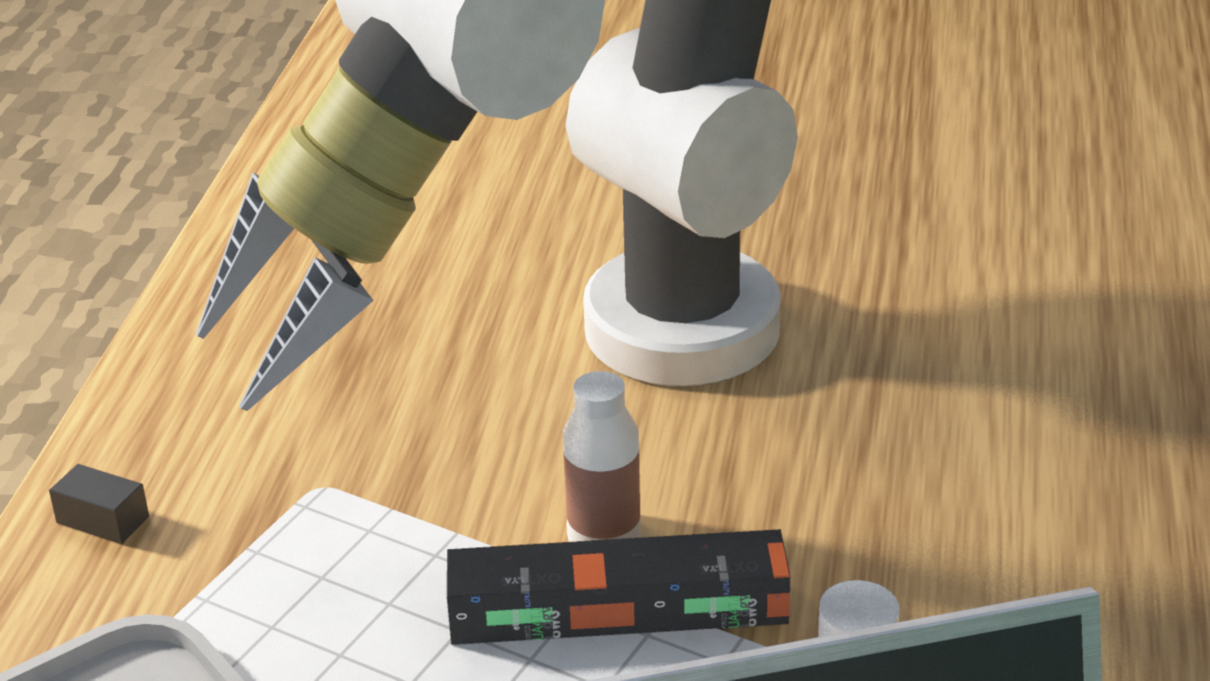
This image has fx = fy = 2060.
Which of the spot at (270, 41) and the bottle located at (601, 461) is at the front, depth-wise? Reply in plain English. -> The bottle located at (601, 461), by the look of it.
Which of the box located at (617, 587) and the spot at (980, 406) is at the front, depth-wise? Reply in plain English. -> The box located at (617, 587), by the look of it.
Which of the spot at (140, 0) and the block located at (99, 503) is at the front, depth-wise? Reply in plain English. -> The block located at (99, 503), by the look of it.
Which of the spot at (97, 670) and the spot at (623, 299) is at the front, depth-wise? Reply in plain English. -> The spot at (97, 670), by the look of it.
